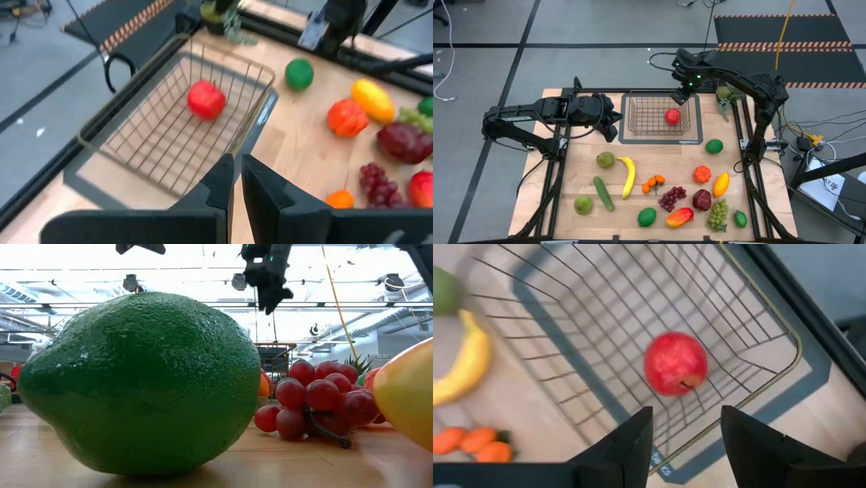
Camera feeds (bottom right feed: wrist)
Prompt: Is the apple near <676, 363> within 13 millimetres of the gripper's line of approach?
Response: No

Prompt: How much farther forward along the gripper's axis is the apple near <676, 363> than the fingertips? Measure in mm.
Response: Around 162 millimetres to go.

